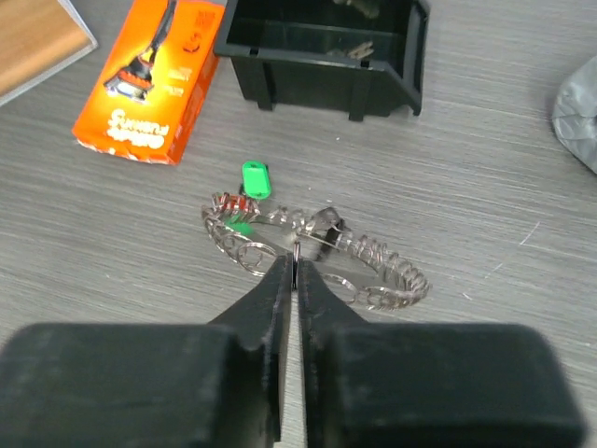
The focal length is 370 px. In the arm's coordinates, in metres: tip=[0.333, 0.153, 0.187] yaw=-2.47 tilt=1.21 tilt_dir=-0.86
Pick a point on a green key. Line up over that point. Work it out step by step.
Green key: at (256, 173)
Spot straight below the gripper: (312, 309)
Error right in the image ≈ -0.048 m
Error up in the image ≈ 0.116 m
Image right, in the arm's axes = (cos(yaw), sin(yaw)) = (cos(-2.47), sin(-2.47)) = (-0.783, -0.622)
Image up, in the arm's axes = (-sin(yaw), cos(yaw)) = (0.622, -0.783)
Move = error right * image right + error up * image up = -0.048 * (-0.783, -0.622) + 0.116 * (0.622, -0.783) = (0.110, -0.061) m
New position = tip + move = (0.333, 0.153) + (0.110, -0.061) = (0.443, 0.092) m
Distance to move = sqrt(0.110^2 + (-0.061)^2) = 0.126 m
Already lined up (within 0.02 m)? 0.126 >= 0.02, so no
